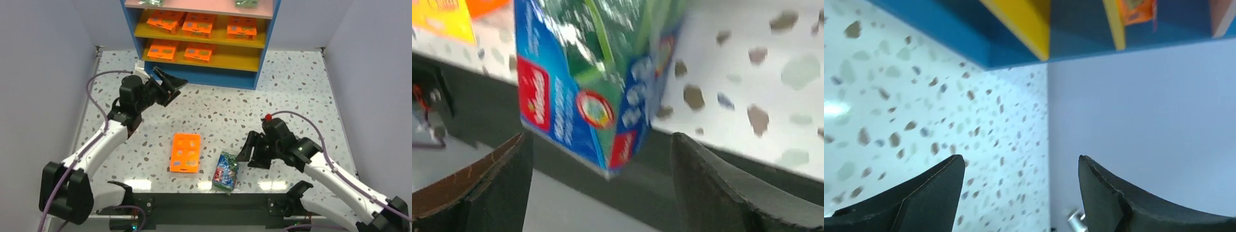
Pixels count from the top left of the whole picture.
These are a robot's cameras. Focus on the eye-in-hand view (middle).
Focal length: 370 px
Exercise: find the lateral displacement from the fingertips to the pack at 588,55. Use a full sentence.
Centering the tool tip on the pack at 588,55 calls for a sideways translation of 0.3 inches to the left.
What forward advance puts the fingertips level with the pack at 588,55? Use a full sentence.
The pack at 588,55 lies ahead of the gripper tips, along the gripper axis, by 2.0 inches.
